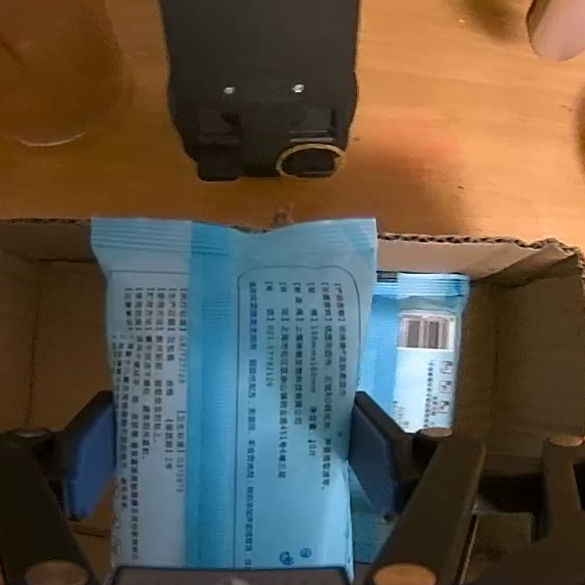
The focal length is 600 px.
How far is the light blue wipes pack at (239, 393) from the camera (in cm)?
13.1
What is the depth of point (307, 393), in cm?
12.5
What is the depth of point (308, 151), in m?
0.232
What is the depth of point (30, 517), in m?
0.067
